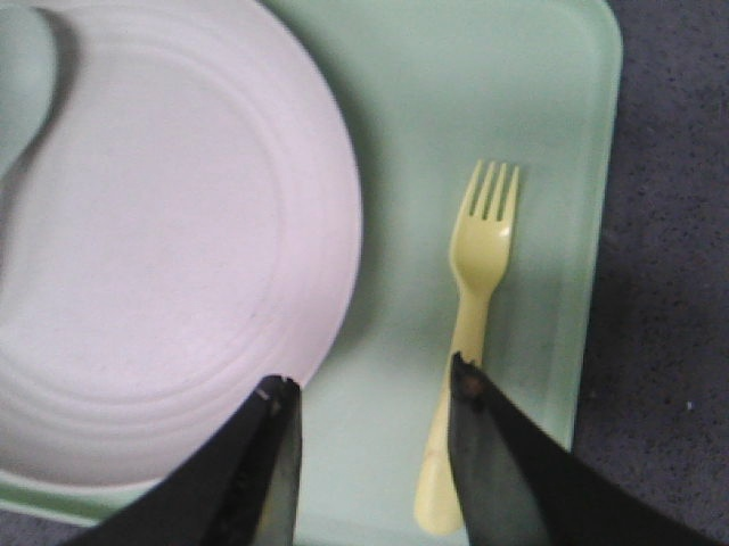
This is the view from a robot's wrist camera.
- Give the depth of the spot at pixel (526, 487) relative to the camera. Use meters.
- 0.072 m
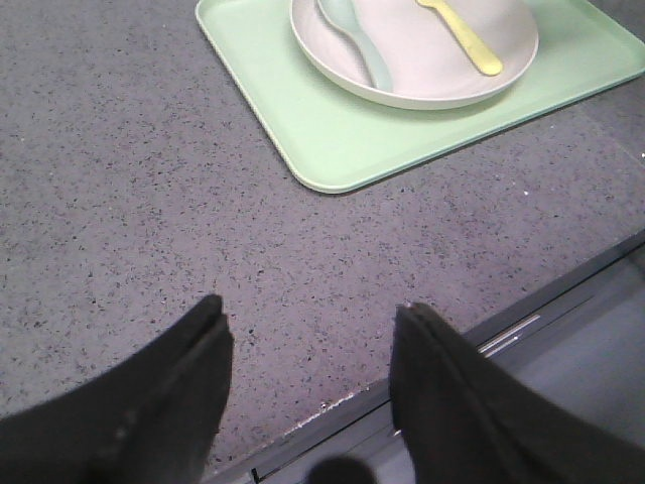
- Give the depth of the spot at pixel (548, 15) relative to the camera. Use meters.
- 0.516 m
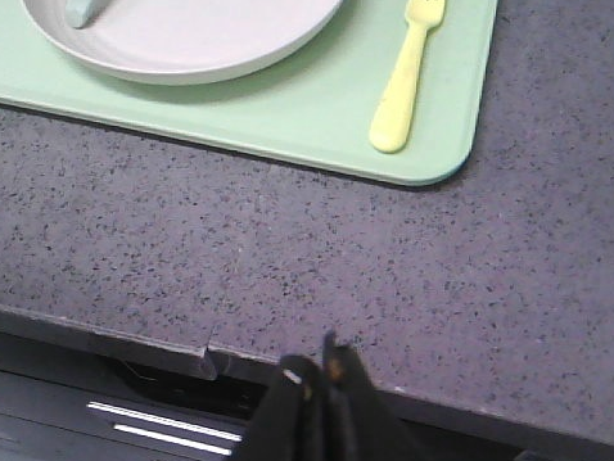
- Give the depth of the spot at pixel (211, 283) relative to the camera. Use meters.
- 0.331 m
